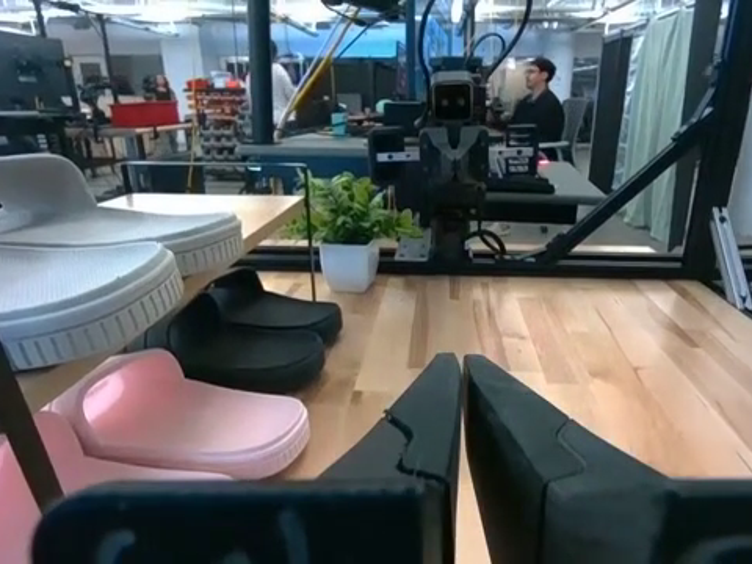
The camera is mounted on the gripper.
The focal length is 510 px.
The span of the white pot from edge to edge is 7cm.
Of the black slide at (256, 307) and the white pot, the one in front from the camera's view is the black slide.
